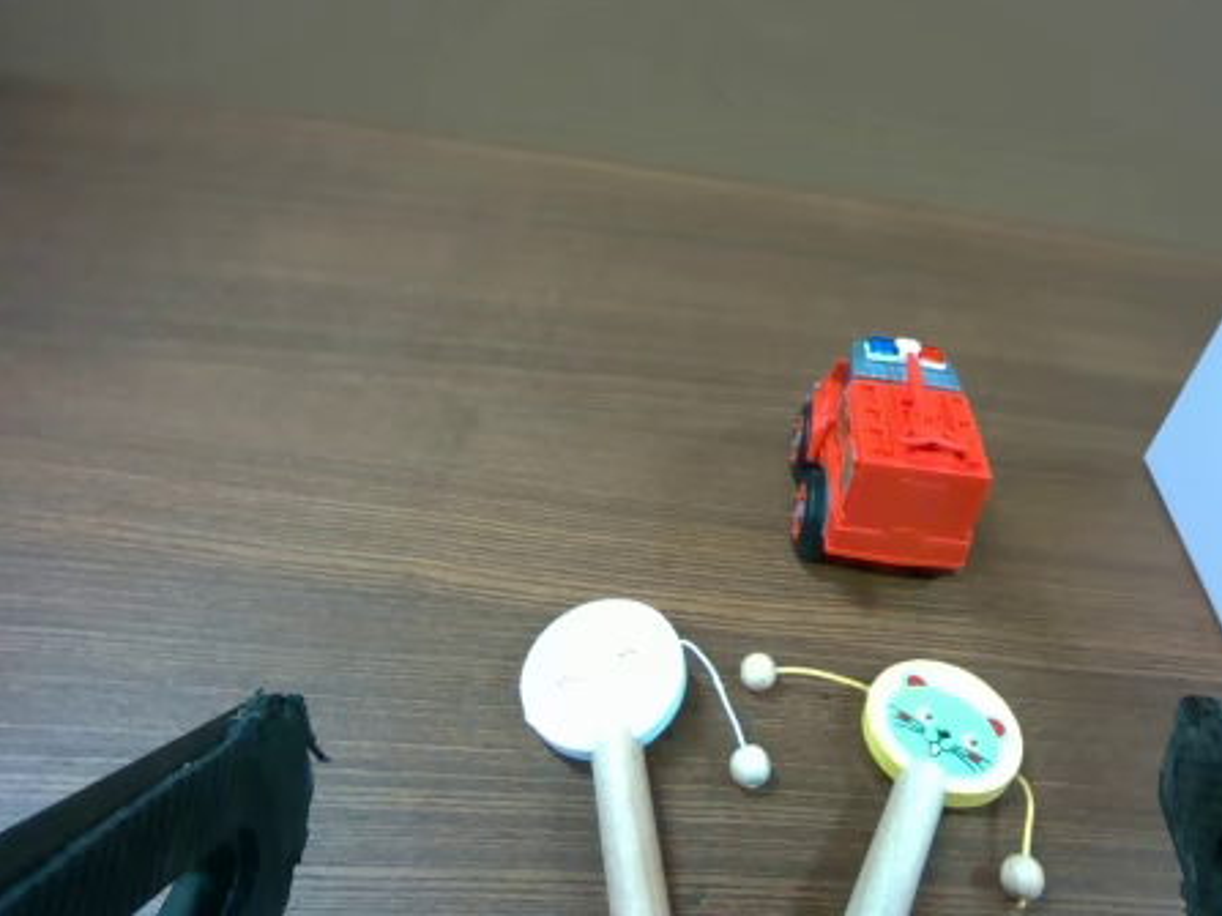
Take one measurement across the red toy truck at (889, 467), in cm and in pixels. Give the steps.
True size ~ 8.5 cm
Endpoints: (881, 565), (902, 336)
Size in the image = sqrt((902 - 881)**2 + (565 - 336)**2) = 230 px
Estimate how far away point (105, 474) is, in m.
0.317
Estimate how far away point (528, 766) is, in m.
0.258
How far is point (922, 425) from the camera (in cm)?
30.3
